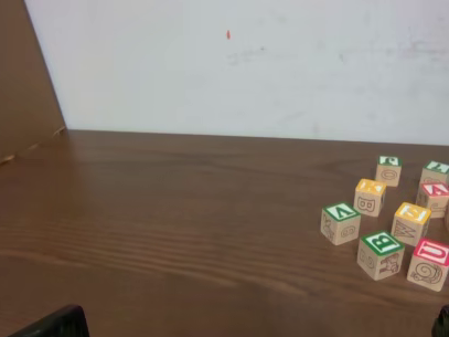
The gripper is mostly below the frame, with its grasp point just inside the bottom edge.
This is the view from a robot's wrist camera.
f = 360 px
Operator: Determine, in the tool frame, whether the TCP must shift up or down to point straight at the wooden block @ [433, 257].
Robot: down
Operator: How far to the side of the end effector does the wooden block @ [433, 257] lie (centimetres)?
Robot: right: 15.3
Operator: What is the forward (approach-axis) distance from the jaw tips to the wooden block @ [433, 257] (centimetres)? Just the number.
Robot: 18.7
